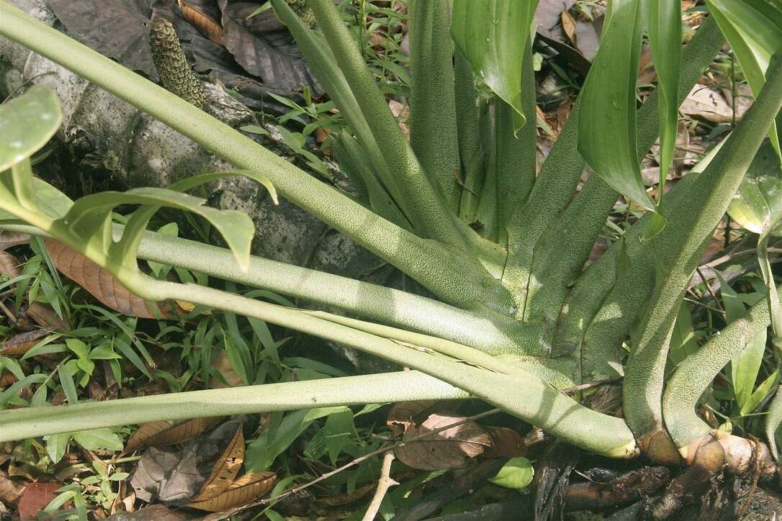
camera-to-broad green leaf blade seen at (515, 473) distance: 68 cm
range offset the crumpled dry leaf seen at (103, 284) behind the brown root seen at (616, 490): 13 cm
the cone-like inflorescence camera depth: 85 cm
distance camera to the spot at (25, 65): 93 cm
